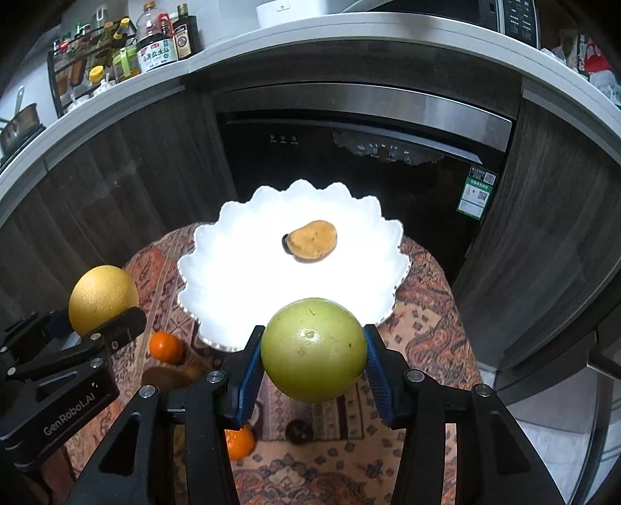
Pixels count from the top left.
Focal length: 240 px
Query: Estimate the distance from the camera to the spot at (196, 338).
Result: 28.2 centimetres
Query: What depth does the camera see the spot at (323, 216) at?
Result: 36.6 centimetres
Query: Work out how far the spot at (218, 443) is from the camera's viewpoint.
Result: 4.4 centimetres
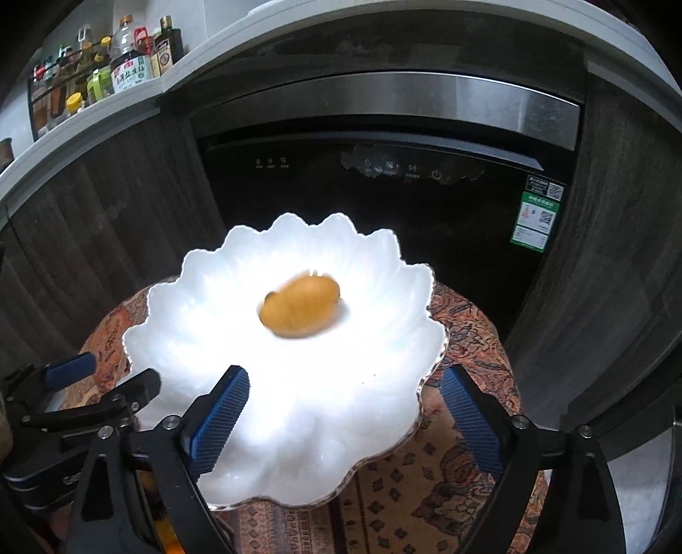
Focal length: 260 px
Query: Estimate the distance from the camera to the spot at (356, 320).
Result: 24.5 centimetres
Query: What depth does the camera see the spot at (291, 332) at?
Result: 23.6 centimetres
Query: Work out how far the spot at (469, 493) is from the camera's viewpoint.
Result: 13.4 centimetres
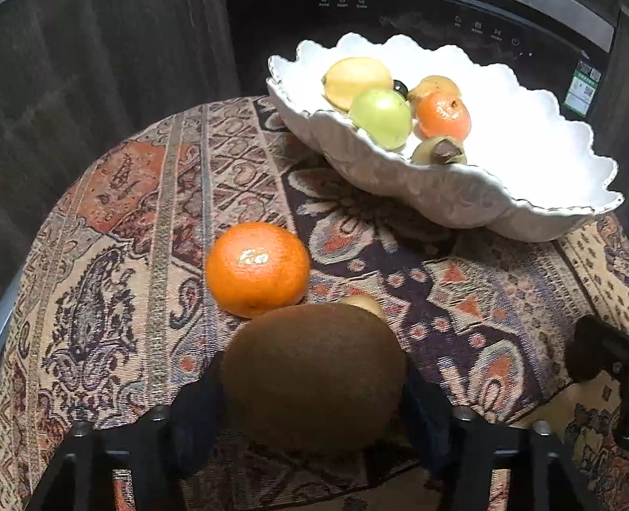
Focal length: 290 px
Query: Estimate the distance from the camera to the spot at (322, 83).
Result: 22.1 centimetres
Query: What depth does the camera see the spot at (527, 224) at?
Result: 11.3 centimetres
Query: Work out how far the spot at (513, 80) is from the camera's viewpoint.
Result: 22.3 centimetres
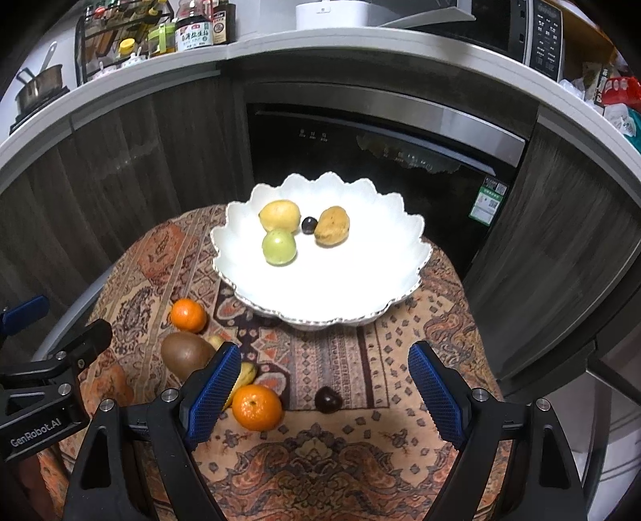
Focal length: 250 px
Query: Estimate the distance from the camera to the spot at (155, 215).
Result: 46.7 centimetres
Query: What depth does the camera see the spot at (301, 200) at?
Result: 40.2 centimetres
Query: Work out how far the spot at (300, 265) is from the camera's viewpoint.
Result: 34.7 centimetres
